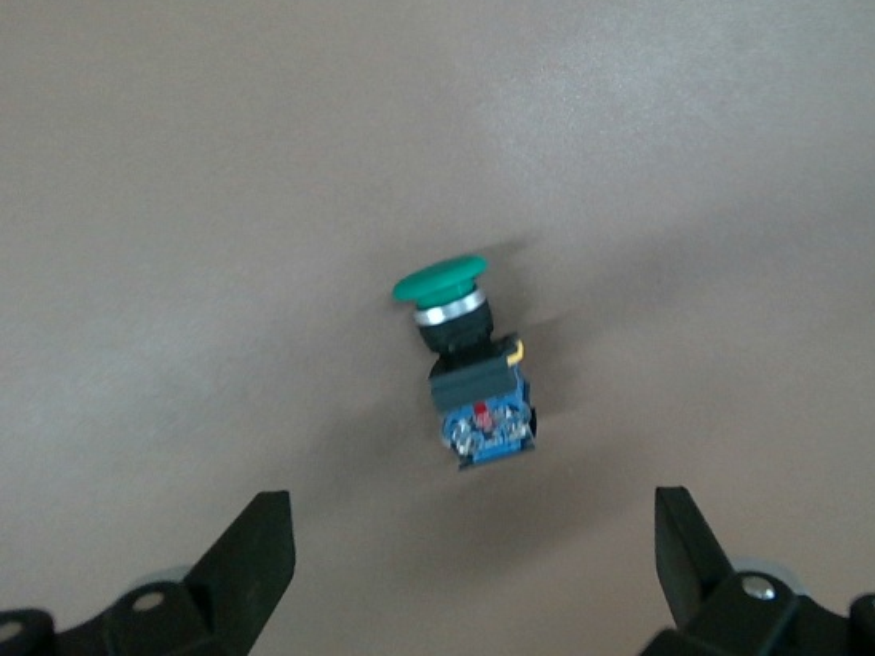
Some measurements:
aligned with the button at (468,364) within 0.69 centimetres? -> no
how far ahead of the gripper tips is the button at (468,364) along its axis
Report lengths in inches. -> 3.1 inches along the approach axis.
